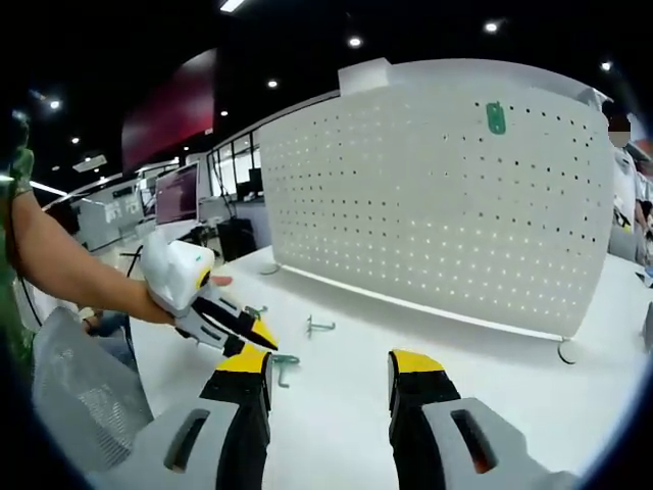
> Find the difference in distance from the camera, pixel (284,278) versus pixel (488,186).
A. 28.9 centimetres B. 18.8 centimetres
A
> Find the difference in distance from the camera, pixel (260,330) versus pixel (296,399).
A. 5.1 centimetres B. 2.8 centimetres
A
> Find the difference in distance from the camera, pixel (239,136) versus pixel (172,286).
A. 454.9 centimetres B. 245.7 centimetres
A
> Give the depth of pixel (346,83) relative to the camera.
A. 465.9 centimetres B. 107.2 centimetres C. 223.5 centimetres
C
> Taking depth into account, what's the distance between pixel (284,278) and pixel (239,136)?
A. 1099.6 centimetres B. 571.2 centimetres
B
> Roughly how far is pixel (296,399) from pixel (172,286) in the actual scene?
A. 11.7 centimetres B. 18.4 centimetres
B
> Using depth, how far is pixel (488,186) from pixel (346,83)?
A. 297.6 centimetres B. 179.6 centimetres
A
